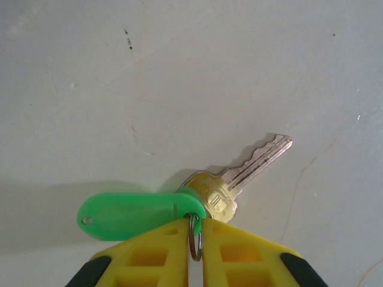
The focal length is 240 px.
range to the brass-and-silver shaft near (x=254, y=164) from gripper tips	0.036 metres
fingertip-to-green key near (x=137, y=214) lateral offset	0.022 metres left
wrist frame vert delta from the gripper axis to the green key near (x=137, y=214)	0.008 metres up
